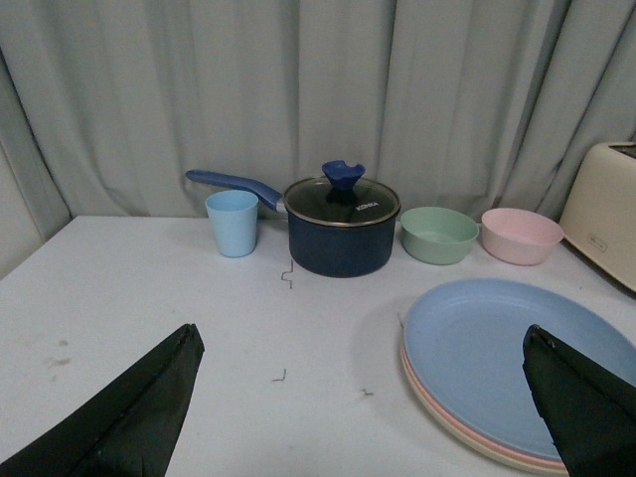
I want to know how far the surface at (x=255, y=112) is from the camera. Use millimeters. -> 579
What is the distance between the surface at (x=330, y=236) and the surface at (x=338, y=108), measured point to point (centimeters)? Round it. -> 19
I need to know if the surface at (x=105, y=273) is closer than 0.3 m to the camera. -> nope
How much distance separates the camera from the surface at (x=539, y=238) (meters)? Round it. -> 0.64
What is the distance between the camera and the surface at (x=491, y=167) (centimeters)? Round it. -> 63
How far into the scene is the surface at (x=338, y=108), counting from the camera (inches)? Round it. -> 23
